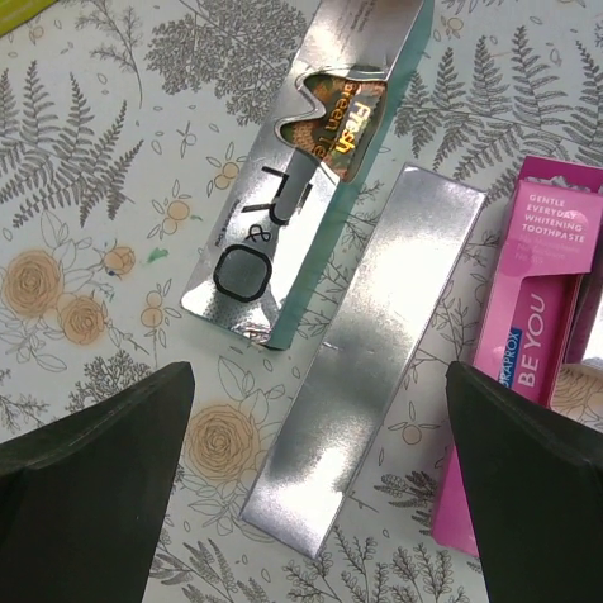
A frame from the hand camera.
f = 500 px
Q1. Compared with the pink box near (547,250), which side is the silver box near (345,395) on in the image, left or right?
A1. Left

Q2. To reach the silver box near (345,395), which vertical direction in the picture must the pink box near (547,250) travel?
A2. Down

